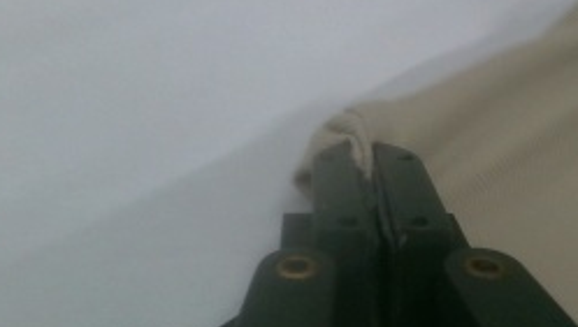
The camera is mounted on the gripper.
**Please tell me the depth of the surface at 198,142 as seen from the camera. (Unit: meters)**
About 0.125 m from the camera.

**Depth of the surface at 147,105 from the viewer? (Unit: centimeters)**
Looks like 12.7 cm.

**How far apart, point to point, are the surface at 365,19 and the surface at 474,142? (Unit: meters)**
Around 0.057 m.

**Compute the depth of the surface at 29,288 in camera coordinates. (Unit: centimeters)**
10.2 cm, roughly.

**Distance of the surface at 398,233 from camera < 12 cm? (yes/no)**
yes

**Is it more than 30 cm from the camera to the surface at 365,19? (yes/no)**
no

